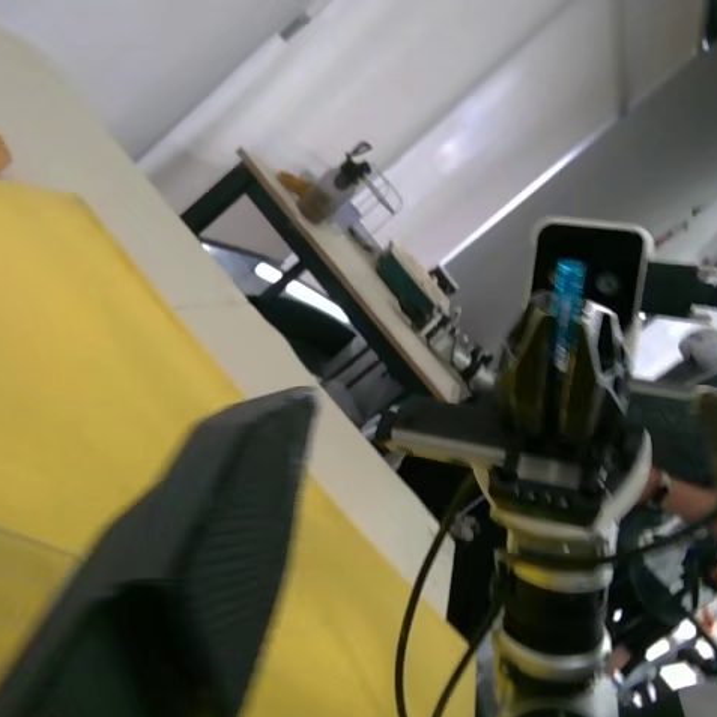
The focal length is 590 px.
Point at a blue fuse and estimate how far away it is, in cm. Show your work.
Location: (571, 271)
Edge pixels: (561, 370), (570, 261)
Span in the image = √((570 − 561)² + (370 − 261)²) = 109 px
Actual span ≈ 3.2 cm
Distance from the camera = focal length × actual span ÷ span in the image = 590 × 3.2 ÷ 109 = 17.3 cm
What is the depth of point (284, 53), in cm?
126.7
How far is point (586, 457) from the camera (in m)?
0.201
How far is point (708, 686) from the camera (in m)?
0.337
